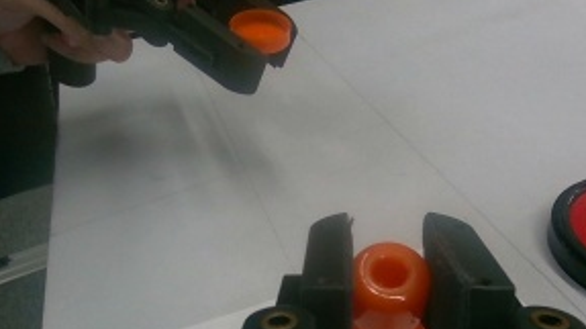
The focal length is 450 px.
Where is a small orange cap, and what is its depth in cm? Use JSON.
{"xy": [260, 27], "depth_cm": 19.7}
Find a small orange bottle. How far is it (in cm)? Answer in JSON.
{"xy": [388, 270], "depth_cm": 8.5}
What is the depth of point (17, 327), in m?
1.08
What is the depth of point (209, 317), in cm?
18.5
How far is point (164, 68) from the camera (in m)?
0.36
